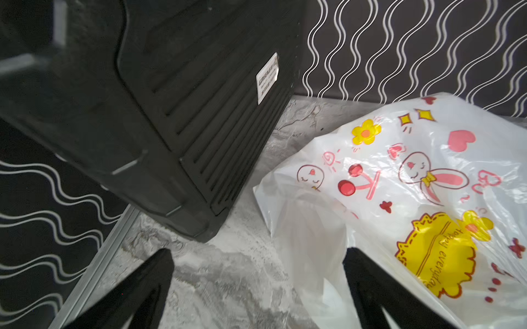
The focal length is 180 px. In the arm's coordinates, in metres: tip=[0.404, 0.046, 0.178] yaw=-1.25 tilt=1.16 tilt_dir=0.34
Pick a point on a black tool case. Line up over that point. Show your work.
Black tool case: at (129, 79)
Going straight down, the gripper lands at: (266, 292)
Offset right in the picture ≈ -0.061 m
Offset up in the picture ≈ 0.063 m
Picture right, in the arm's axes = (cos(yaw), sin(yaw)) = (cos(-1.25), sin(-1.25)) = (0.315, -0.949)
Picture up, in the arm's axes = (-sin(yaw), cos(yaw)) = (0.949, 0.315)
Move = offset right * picture right + offset up * picture up = -0.061 * (0.315, -0.949) + 0.063 * (0.949, 0.315) = (0.041, 0.078) m
New position = tip + move = (0.404, 0.046) + (0.041, 0.078) = (0.445, 0.124) m
Length of the move = sqrt(0.041^2 + 0.078^2) = 0.088 m
Lined up to begin with (within 0.02 m)? 0.088 >= 0.02, so no
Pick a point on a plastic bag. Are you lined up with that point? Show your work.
Plastic bag: at (407, 186)
Going straight down, the gripper lands at: (266, 292)
Offset right in the picture ≈ 0.201 m
Offset up in the picture ≈ 0.110 m
Picture right, in the arm's axes = (cos(yaw), sin(yaw)) = (cos(-1.25), sin(-1.25)) = (0.315, -0.949)
Picture up, in the arm's axes = (-sin(yaw), cos(yaw)) = (0.949, 0.315)
Move = offset right * picture right + offset up * picture up = 0.201 * (0.315, -0.949) + 0.110 * (0.949, 0.315) = (0.168, -0.156) m
New position = tip + move = (0.404, 0.046) + (0.168, -0.156) = (0.572, -0.110) m
Length of the move = sqrt(0.168^2 + (-0.156)^2) = 0.229 m
Lined up (within 0.02 m)? 0.229 >= 0.02, so no
